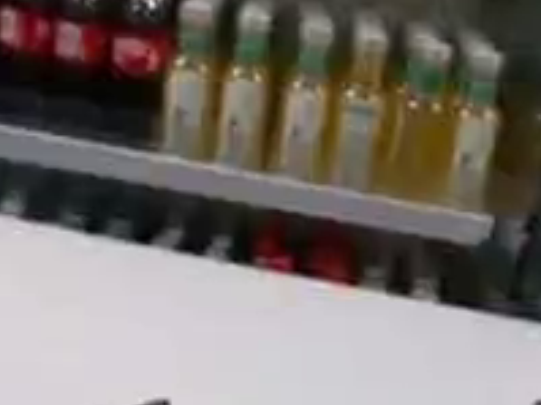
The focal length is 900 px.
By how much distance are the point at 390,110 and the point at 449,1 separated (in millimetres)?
328

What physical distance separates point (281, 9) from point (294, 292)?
666 mm

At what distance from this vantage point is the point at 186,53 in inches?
43.80

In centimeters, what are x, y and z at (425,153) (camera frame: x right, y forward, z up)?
(19.9, 114.1, 6.2)

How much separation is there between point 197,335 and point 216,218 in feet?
2.74

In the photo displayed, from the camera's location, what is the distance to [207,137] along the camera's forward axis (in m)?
1.14

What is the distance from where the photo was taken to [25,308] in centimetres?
51.3

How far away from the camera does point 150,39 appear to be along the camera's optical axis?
110.9 cm

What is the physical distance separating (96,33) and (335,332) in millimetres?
665

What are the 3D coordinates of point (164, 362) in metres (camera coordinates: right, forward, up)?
(-0.056, 0.483, -0.086)

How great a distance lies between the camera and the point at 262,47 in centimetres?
111.3

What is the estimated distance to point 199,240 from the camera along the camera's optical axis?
4.220ft

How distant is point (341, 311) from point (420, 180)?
582 mm

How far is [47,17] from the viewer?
43.40 inches

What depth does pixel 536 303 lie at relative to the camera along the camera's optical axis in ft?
3.46

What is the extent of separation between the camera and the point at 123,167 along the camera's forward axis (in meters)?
1.12

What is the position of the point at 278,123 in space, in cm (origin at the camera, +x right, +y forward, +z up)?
(1.1, 114.1, 10.0)
